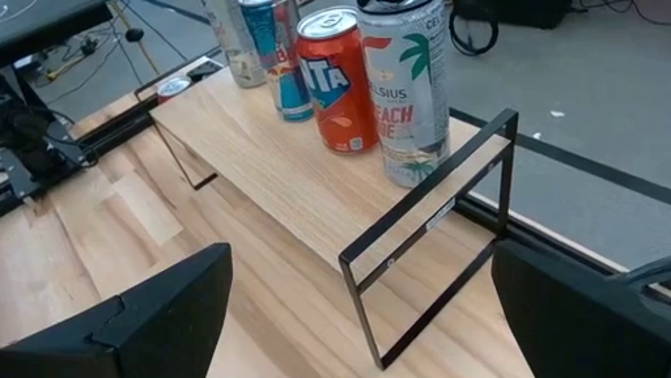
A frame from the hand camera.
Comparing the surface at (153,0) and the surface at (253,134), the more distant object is the surface at (153,0).
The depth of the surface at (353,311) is 45.6 cm.
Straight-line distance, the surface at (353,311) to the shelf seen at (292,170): 16.8 cm.
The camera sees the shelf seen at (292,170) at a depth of 41.1 cm.
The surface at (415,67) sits 27.7 cm from the camera.
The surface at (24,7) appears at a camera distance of 110.3 cm.
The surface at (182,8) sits 374.6 cm from the camera.
